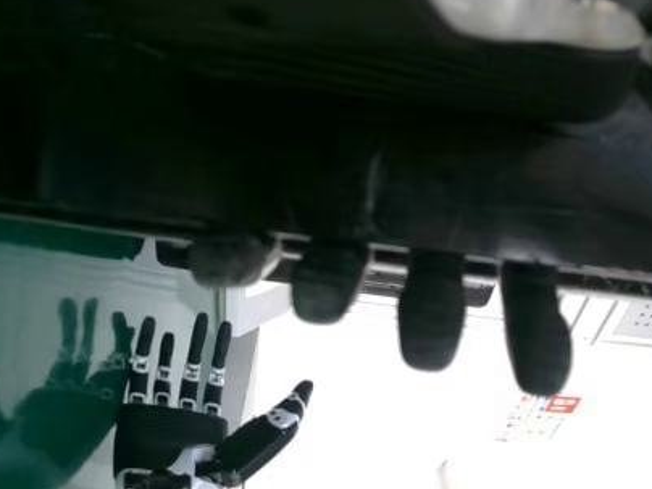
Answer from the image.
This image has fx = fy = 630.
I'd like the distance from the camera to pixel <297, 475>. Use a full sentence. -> Seen from the camera, pixel <297, 475> lies at a depth of 112.3 cm.
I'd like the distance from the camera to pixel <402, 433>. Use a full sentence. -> Seen from the camera, pixel <402, 433> lies at a depth of 108.0 cm.
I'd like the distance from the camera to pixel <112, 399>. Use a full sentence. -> Seen from the camera, pixel <112, 399> lies at a depth of 38.4 cm.
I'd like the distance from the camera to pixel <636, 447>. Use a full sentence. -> Seen from the camera, pixel <636, 447> lies at a depth of 106.5 cm.
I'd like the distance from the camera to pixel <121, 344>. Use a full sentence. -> Seen from the camera, pixel <121, 344> lies at a depth of 38.7 cm.
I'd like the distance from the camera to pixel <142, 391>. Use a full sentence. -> Seen from the camera, pixel <142, 391> lies at a depth of 41.3 cm.
